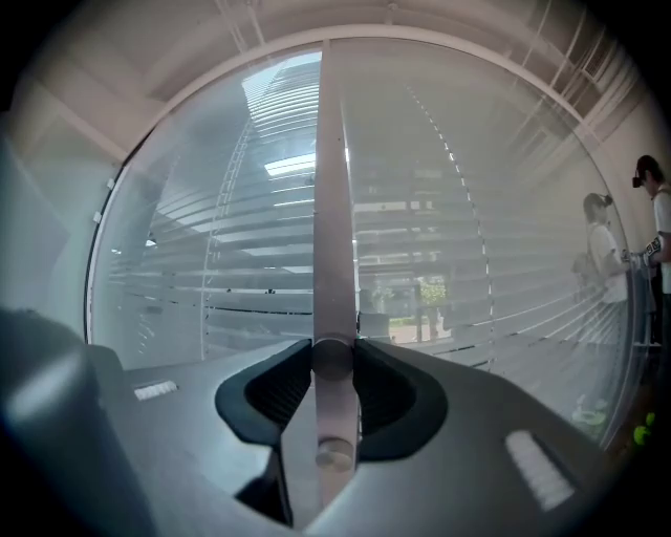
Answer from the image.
**Question:** Say the depth of the surface at (342,320).
**Answer:** 10.3 cm.

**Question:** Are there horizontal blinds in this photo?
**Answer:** Yes, there are.

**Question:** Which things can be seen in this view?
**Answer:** The view includes a gripper, a pale vertical bar with round fittings, glass panels, horizontal blinds, greenery and a person at the right.

**Question:** How much distance separates the camera from the small round knob at pixel (330,358)?
**Answer:** 9.8 cm.

**Question:** Tell me the distance between the camera and the surface at (330,401).
**Answer:** 9.4 cm.

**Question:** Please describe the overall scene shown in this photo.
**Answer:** A gripper with dark, ribbed fingertips is positioned at a pale vertical bar in front of large glass panels with horizontal blinds. Some greenery is visible through the glass. At the right, a person wearing a dark device on the head stands beside the glass, which shows a reflection.

